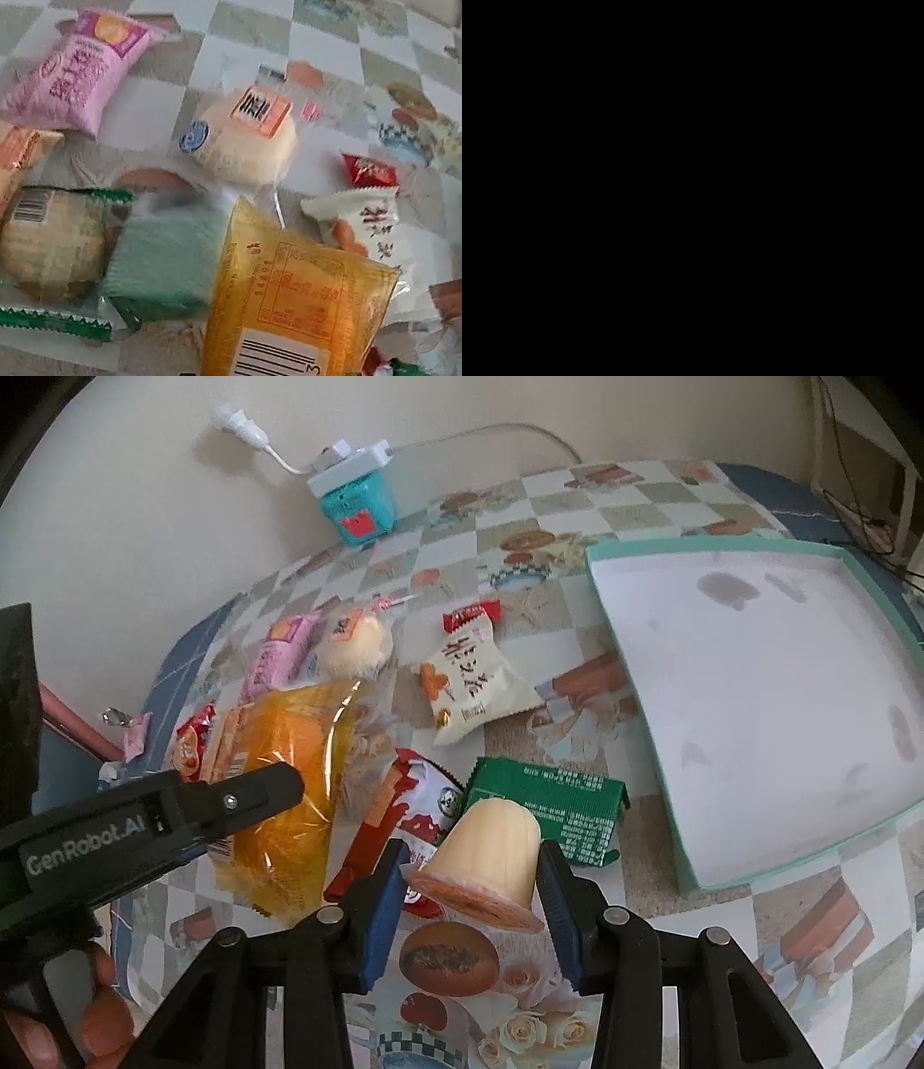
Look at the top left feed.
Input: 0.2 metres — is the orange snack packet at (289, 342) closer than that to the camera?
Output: Yes.
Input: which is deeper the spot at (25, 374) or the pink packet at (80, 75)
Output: The pink packet at (80, 75).
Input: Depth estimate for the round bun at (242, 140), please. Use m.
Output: 0.208 metres.
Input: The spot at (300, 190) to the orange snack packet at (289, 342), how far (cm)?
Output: 15.8 centimetres.
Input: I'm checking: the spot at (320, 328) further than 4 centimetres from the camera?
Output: Yes.
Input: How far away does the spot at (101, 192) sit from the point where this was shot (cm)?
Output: 20.4 centimetres.
